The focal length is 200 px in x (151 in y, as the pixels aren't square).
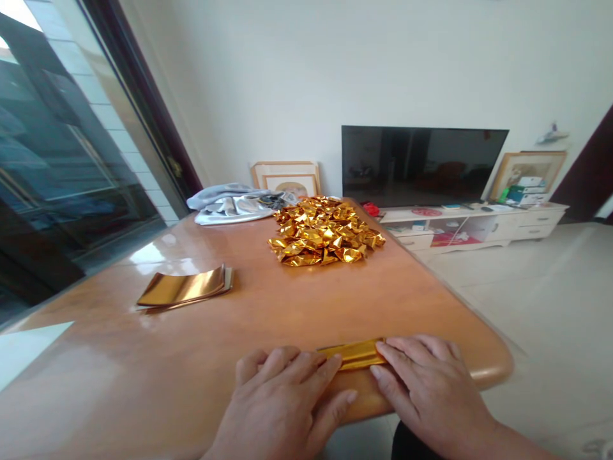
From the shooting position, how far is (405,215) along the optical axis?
1532 mm

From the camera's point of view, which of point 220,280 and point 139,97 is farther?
point 139,97

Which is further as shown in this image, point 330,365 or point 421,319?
point 421,319

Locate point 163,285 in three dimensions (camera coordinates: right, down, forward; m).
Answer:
(-0.276, 0.151, 0.474)

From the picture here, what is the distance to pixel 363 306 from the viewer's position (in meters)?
0.363

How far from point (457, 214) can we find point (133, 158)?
221.1 cm

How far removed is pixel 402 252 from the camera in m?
0.549

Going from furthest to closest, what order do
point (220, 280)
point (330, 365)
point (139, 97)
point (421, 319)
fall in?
1. point (139, 97)
2. point (220, 280)
3. point (421, 319)
4. point (330, 365)

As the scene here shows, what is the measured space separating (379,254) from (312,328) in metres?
0.317

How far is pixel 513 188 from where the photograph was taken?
5.152 ft

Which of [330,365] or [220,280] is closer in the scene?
[330,365]

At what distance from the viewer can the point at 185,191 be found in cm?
146.8

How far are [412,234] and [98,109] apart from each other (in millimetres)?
2020

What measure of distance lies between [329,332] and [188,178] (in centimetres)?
147.6

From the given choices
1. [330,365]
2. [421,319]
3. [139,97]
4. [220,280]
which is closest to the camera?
[330,365]

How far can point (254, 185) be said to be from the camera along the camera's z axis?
67.75 inches

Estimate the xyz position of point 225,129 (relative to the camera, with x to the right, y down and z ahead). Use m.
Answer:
(-0.537, -0.933, 1.623)

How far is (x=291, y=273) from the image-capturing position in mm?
522

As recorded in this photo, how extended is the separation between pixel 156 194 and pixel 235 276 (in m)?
1.396

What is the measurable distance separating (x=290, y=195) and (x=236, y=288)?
0.901 m

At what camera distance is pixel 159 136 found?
1.280 m

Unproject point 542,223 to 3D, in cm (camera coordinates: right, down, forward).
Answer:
(228.8, -9.3, 155.6)

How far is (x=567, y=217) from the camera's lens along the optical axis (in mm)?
1594
